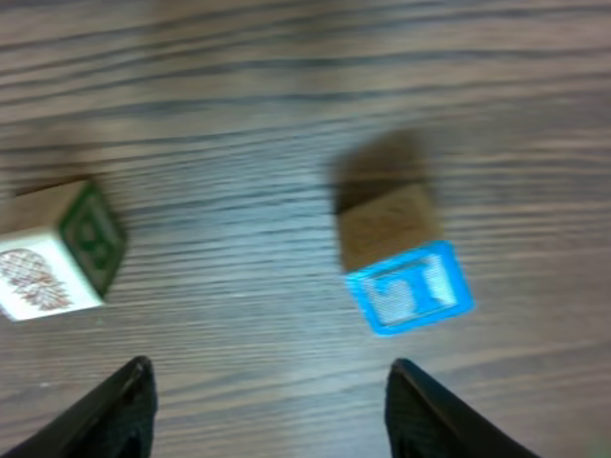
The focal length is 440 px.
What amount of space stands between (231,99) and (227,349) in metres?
0.109

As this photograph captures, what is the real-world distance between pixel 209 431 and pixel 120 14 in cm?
19.6

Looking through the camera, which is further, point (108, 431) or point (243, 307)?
point (243, 307)

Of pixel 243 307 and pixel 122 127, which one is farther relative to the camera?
pixel 243 307

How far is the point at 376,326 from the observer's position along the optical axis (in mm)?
135

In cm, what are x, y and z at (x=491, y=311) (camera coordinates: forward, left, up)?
(17.8, -7.3, -3.3)

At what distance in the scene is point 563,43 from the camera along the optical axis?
0.120 meters

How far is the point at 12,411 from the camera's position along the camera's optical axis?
0.205 m

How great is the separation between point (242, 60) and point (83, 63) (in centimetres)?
4.4

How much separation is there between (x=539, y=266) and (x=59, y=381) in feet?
0.684

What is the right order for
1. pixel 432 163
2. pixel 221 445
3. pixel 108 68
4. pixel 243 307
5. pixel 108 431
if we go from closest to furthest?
pixel 108 431
pixel 108 68
pixel 432 163
pixel 243 307
pixel 221 445

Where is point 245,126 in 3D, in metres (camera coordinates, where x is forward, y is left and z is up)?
(0.127, 0.018, 0.030)

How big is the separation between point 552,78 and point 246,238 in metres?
0.103

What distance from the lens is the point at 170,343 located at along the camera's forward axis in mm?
181

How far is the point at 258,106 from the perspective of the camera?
12.4cm

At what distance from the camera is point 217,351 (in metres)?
0.185

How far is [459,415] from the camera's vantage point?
0.228ft

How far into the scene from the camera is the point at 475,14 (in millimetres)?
114

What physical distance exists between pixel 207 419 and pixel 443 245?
157 mm

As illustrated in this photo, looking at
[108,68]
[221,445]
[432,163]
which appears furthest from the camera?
[221,445]

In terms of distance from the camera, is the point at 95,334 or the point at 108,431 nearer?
the point at 108,431

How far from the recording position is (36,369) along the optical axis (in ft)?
0.613

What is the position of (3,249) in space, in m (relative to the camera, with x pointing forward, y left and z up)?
(0.111, 0.082, -0.006)
